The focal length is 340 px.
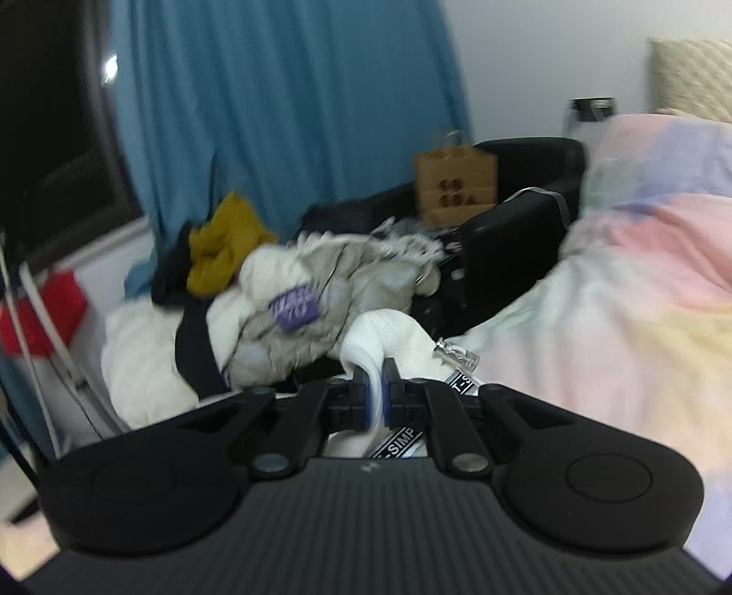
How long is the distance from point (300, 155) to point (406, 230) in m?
0.502

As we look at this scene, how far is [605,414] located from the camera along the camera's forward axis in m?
0.216

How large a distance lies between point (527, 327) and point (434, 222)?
1.050 metres

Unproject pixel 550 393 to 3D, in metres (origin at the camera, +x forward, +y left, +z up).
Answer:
(0.247, -0.147, -0.086)

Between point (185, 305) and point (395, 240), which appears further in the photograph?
point (395, 240)

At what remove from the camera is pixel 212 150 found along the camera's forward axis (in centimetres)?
102.8

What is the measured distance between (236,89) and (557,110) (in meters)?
1.257

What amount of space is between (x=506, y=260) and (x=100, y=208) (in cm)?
151.9

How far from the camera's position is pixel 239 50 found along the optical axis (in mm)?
1000

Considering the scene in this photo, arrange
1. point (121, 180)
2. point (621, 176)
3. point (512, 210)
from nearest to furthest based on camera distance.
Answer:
point (621, 176) < point (512, 210) < point (121, 180)

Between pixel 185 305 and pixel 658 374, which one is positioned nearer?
pixel 658 374

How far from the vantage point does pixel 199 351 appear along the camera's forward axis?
2.272 ft

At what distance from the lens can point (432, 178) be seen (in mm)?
1257

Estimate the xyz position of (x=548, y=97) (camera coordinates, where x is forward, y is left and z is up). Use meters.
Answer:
(1.113, -0.721, 0.788)

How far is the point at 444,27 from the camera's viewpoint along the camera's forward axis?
1.313 meters

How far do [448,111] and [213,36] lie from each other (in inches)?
44.91

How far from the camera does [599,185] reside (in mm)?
631

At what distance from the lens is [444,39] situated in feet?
4.411

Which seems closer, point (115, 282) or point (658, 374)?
point (658, 374)

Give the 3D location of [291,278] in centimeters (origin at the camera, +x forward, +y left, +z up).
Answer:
(76.0, 18.6, 2.5)

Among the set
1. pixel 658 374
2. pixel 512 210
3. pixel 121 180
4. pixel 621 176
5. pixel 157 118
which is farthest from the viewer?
pixel 121 180

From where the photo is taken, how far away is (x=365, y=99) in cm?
129.4

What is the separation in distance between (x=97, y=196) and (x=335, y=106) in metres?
1.081
